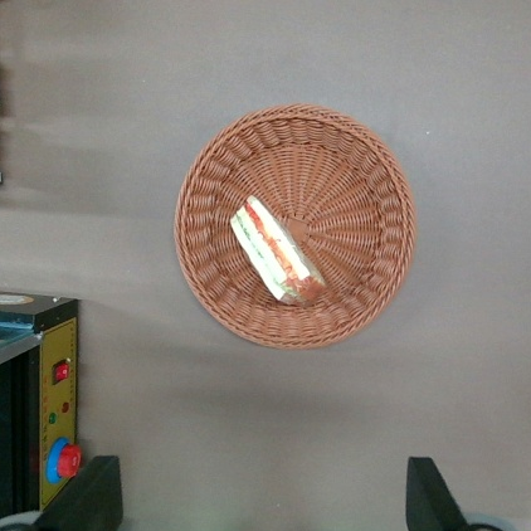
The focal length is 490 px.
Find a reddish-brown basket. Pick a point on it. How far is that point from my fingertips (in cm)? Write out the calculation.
Where the fingertips would meet: pixel (267, 464), depth ≈ 16.3 cm
Reddish-brown basket: pixel (318, 169), depth ≈ 61.8 cm
Ahead = object depth - fingertip depth = 61.8 - 16.3 = 45.5 cm
Right of the fingertips ≈ 3.1 cm
Down from the fingertips ≈ -22.9 cm
Total distance = √(ahead² + right² + down²) = √(45.5² + 3.1² + (-22.9)²) = 51.0 cm
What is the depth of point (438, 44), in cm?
60.6
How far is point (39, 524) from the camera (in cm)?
11.3
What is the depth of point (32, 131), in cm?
61.8
